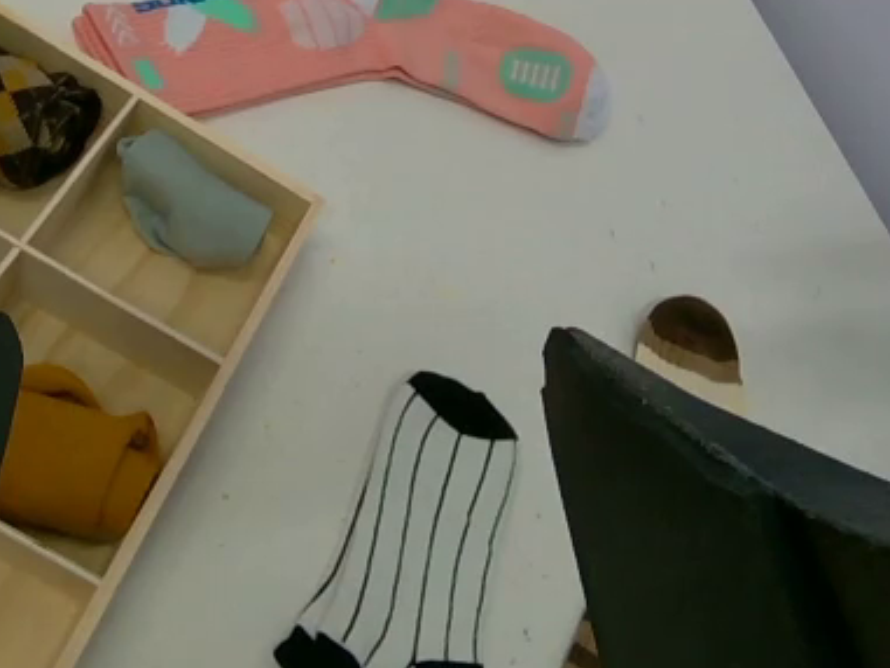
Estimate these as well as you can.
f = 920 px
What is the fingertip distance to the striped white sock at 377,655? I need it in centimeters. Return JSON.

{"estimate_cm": 33.7}

